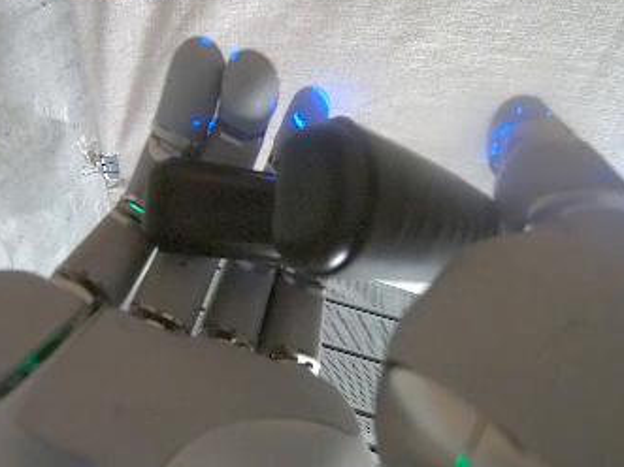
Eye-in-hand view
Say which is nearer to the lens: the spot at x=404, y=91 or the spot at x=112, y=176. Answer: Looks like the spot at x=404, y=91.
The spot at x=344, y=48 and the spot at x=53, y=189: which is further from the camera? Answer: The spot at x=53, y=189 is deeper.
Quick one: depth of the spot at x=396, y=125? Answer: That's 61 centimeters.
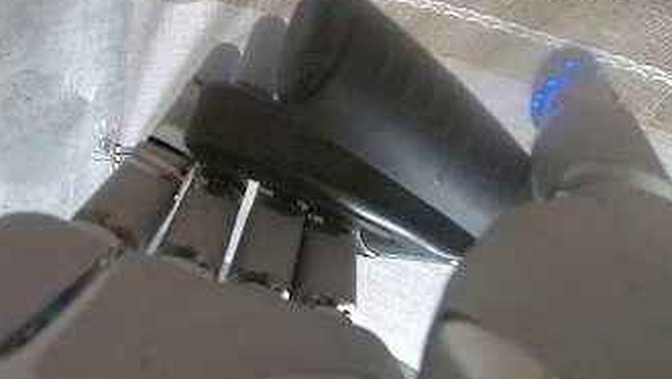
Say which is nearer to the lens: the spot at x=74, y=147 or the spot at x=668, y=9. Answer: Looks like the spot at x=668, y=9.
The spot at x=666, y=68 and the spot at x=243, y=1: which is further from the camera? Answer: The spot at x=243, y=1 is deeper.
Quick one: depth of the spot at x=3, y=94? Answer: That's 59 centimeters.
